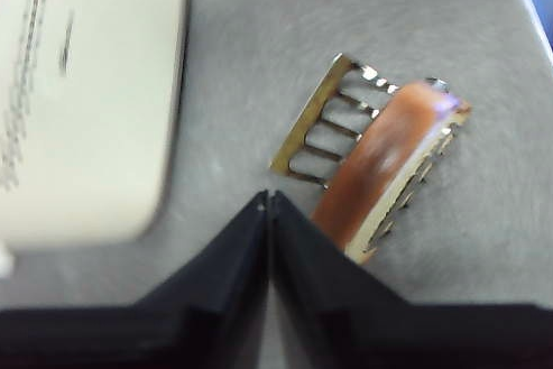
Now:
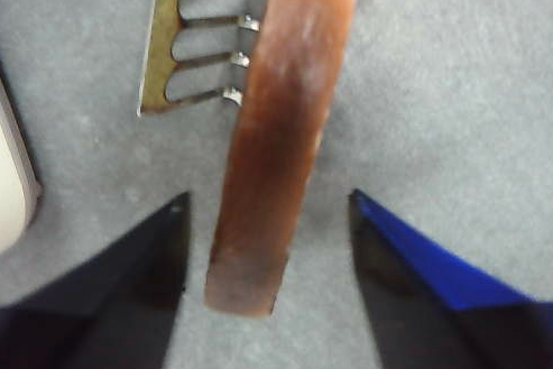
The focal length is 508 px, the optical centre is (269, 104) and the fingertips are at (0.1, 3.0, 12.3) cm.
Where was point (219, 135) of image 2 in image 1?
[310, 213]
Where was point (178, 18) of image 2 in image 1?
[319, 116]
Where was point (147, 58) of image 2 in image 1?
[285, 139]
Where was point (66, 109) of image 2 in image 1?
[209, 156]
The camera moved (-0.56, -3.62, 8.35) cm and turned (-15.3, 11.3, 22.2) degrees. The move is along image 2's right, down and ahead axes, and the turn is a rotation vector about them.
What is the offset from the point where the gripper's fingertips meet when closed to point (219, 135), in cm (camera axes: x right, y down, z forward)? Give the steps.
In image 1: (310, 213)
Lens distortion: small
Without the rotation = (310, 213) rotated by (15.3, -11.3, -22.2) degrees = (223, 75)
Shift in y = 75 - 135 = -60 px
Pixels from centre = 75 - 104 = -29 px
Depth = (focal length · move down - pixels from centre · move ahead) / shift = (508 · (-3.62) - (-29) · 8.35) / (-60) = (-1838.96 - (-242.15)) / (-60) = -1596.81 / (-60) = 26.6 cm
Right of the camera = (x - centre x) · depth / focal length = (219 - 269) · 26.6 / 508 = -2.6 cm
Down from the camera = (y - centre y) · depth / focal length = (135 - 104) · 26.6 / 508 = 1.6 cm
From the fingertips = (right, down, depth) - fingertips = (-2.6, 1.6, 26.6) - (0.1, 3.0, 12.3) = (-2.7, -1.4, 14.3) cm
Is that point where the fingertips would close? no
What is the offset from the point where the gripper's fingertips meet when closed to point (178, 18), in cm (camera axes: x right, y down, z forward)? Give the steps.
In image 1: (319, 116)
Lens distortion: small
Without the rotation = (319, 116) rotated by (15.3, -11.3, -22.2) degrees = (194, -20)
Shift in y = -20 - 18 = -38 px
Pixels from centre = -20 - 104 = -124 px
Depth = (focal length · move down - pixels from centre · move ahead) / shift = (508 · (-3.62) - (-124) · 8.35) / (-38) = (-1838.96 - (-1035.4)) / (-38) = -803.56 / (-38) = 21.1 cm
Right of the camera = (x - centre x) · depth / focal length = (178 - 269) · 21.1 / 508 = -3.8 cm
Down from the camera = (y - centre y) · depth / focal length = (18 - 104) · 21.1 / 508 = -3.6 cm
From the fingertips = (right, down, depth) - fingertips = (-3.8, -3.6, 21.1) - (0.1, 3.0, 12.3) = (-3.9, -6.6, 8.8) cm
Is that point where the fingertips would close? no
